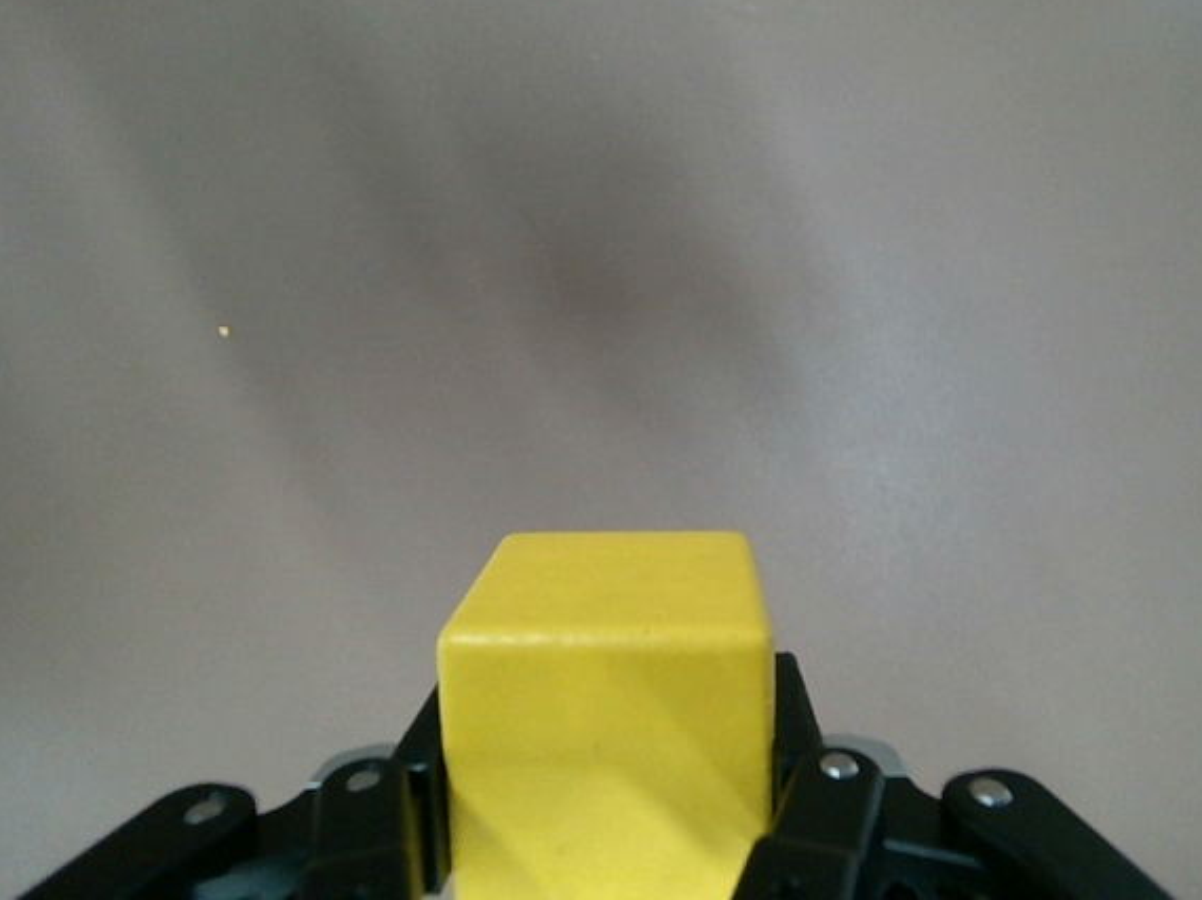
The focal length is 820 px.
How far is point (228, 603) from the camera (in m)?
0.43
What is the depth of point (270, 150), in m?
0.39
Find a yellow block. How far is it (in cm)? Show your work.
Position in the image: (608, 658)
Endpoints: (443, 716), (772, 716)
Apparent size = 772 − 443 = 329 px
True size ≈ 5.0 cm
Distance = focal length × true size / apparent size = 820 × 5.0 / 329 = 12.5 cm
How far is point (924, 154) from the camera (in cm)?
36.5
